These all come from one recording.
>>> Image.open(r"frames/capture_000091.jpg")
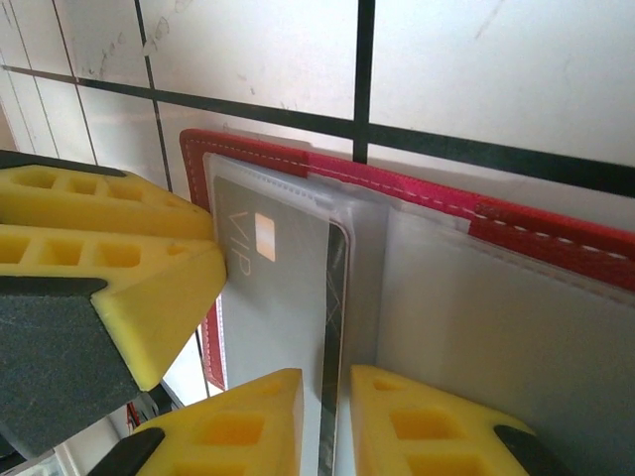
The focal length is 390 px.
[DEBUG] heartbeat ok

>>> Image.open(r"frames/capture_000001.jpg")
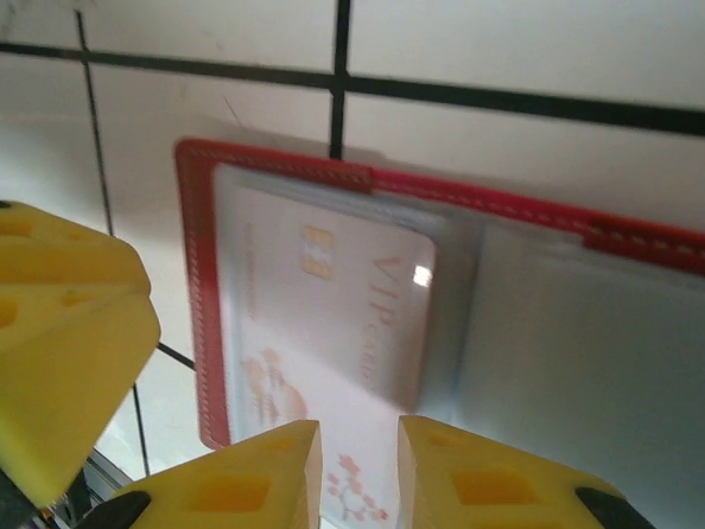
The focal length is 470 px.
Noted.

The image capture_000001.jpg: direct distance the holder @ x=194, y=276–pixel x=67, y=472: 2.6 inches.
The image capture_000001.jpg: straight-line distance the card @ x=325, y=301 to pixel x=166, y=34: 3.3 inches.
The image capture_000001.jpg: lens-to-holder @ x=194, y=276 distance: 5.6 inches.
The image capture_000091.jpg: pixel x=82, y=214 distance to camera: 4.4 inches.
